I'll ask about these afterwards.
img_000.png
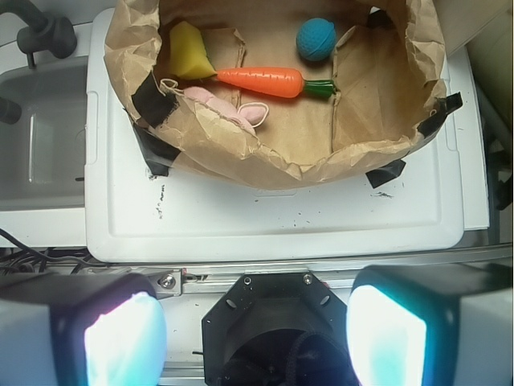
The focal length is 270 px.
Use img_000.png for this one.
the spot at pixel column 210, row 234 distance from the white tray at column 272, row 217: 2.6 inches
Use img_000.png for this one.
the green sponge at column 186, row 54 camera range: 10.0 inches
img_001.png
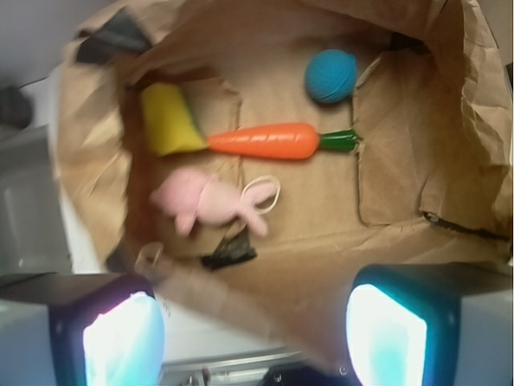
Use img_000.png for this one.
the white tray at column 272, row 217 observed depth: 10.8 inches
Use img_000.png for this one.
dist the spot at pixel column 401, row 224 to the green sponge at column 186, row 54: 11.0 inches
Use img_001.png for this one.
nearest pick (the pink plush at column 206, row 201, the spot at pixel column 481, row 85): the spot at pixel column 481, row 85
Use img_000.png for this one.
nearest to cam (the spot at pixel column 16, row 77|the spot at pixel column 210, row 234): the spot at pixel column 210, row 234
